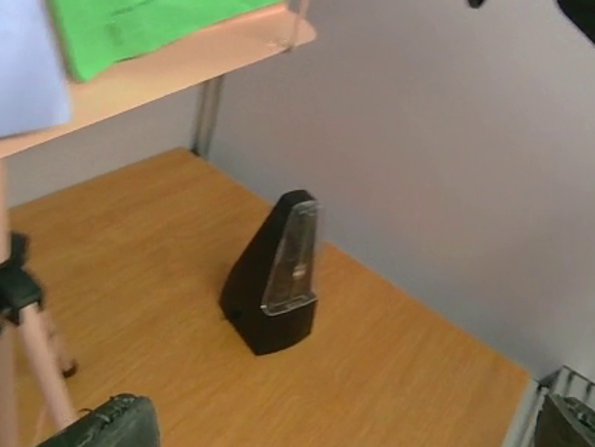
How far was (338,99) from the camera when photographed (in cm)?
85.4

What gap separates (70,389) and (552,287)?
24.72 inches

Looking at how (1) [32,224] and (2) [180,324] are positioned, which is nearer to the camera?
(2) [180,324]

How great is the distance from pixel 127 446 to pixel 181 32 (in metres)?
0.213

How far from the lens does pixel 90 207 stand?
32.62 inches

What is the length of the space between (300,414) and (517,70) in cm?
50.2

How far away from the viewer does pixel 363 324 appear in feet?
2.560

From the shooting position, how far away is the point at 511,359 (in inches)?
33.16

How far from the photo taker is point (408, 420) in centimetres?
66.9

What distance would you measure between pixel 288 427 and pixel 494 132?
46.1cm

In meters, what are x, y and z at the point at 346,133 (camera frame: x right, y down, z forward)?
(0.077, -0.140, 0.868)

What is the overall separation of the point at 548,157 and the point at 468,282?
0.227m

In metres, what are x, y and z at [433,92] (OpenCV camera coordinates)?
(0.189, -0.183, 0.767)

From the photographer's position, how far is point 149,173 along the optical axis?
93.3cm

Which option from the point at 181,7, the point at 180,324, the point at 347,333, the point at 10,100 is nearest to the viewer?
the point at 10,100

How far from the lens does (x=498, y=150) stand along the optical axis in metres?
0.742

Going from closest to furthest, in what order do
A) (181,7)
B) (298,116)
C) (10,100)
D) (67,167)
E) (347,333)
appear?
(10,100)
(181,7)
(347,333)
(67,167)
(298,116)

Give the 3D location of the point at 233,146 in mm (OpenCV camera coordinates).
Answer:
(-113, -137, 1010)

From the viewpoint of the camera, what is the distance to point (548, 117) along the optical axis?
2.266ft

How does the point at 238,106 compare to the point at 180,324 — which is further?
the point at 238,106

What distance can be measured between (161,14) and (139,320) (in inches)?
19.97

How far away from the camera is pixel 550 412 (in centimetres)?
8.6

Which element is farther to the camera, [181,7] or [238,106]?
[238,106]
